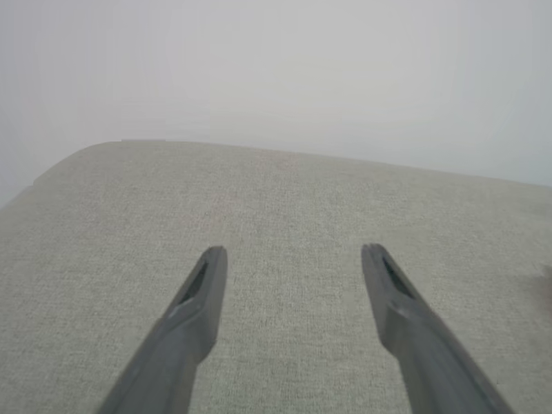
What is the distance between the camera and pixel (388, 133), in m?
0.59m
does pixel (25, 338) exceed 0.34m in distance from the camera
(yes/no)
no
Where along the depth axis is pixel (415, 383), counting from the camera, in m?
0.07m
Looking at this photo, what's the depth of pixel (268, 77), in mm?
543mm
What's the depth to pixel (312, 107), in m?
0.57m
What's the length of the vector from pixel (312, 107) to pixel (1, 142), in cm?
56cm
